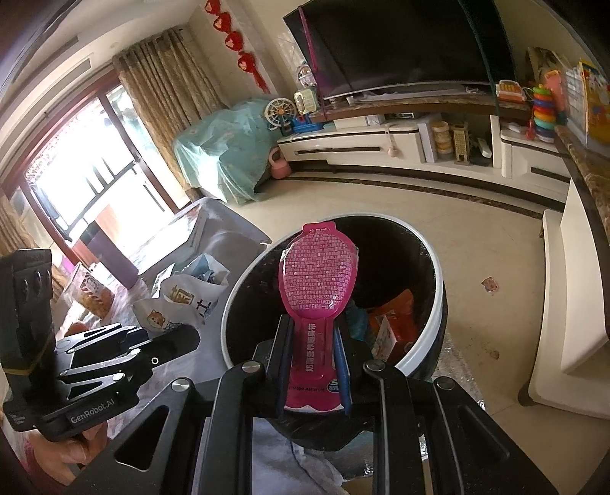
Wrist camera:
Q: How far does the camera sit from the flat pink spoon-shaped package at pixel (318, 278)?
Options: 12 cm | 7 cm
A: 12 cm
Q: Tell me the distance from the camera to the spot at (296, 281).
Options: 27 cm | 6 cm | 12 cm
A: 12 cm
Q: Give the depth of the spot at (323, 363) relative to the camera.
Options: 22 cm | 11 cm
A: 11 cm
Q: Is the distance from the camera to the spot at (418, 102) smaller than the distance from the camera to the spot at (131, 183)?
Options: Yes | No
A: Yes
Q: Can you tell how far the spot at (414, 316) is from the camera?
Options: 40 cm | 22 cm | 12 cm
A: 22 cm
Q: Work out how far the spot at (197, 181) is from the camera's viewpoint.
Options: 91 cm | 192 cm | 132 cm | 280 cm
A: 192 cm
